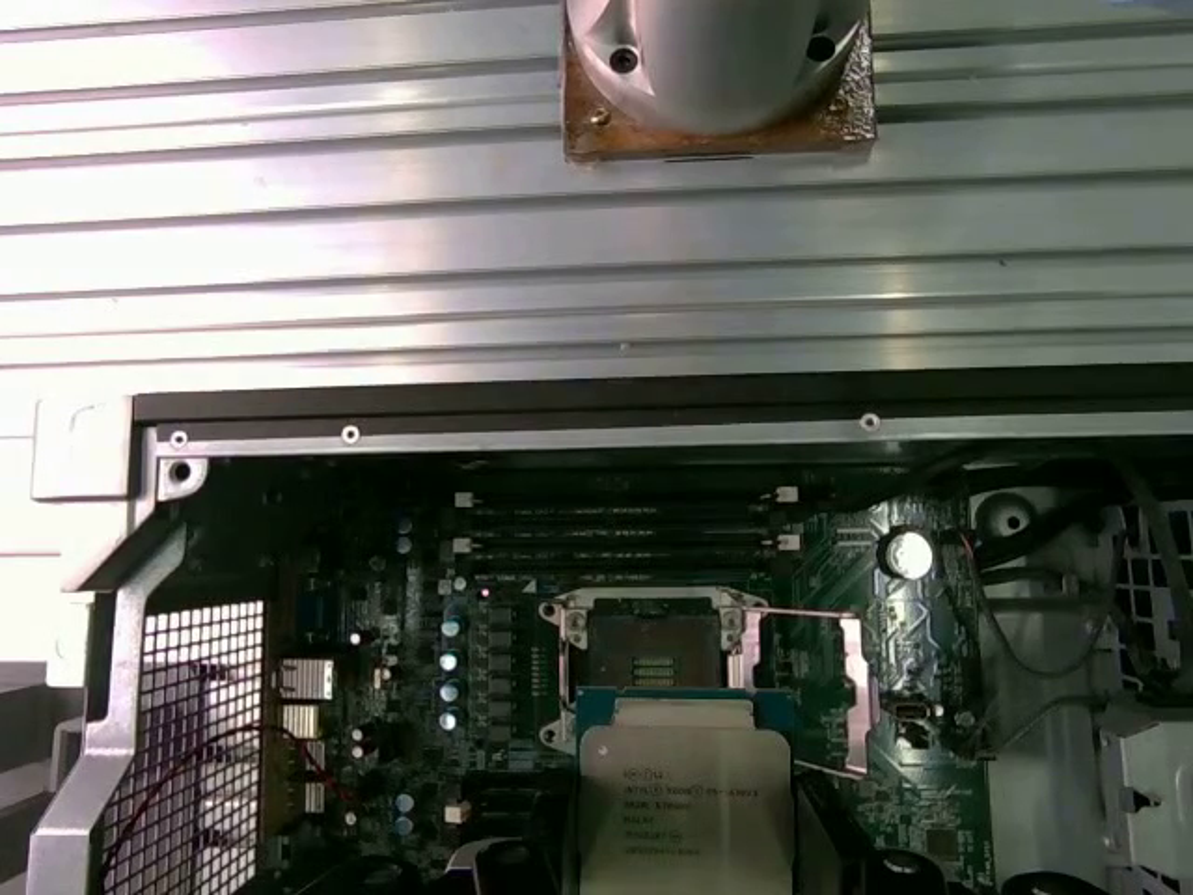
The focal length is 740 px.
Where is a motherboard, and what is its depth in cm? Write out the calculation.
Pixel: (420, 644)
Edges: (272, 660), (980, 675)
Apparent span = √((980 - 272)² + (675 - 660)²) = 708 px
Actual span ≈ 30.8 cm
Depth = focal length · actual span / apparent span = 740 · 30.8 / 708 = 32.2 cm
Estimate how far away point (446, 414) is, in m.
0.198
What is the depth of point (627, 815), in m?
0.143
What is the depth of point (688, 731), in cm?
14.5
